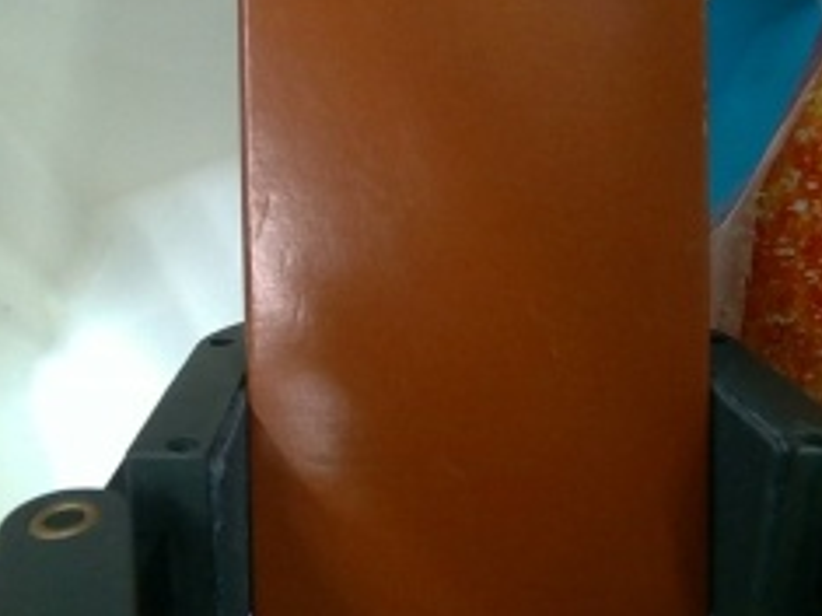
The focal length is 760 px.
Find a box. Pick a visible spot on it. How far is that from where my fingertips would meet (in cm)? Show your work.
Where the fingertips would meet: at (453, 380), depth ≈ 11.2 cm
Box: at (477, 337), depth ≈ 8.1 cm
Ahead = object depth - fingertip depth = 8.1 - 11.2 = -3.1 cm
Right of the fingertips ≈ 0.0 cm
Down from the fingertips ≈ -0.7 cm
Distance = sqrt(ahead^2 + right^2 + down^2) = sqrt((-3.1)^2 + 0.0^2 + (-0.7)^2) = 3.2 cm
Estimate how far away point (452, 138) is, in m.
0.08
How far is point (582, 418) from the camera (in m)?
0.08
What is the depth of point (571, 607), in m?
0.08
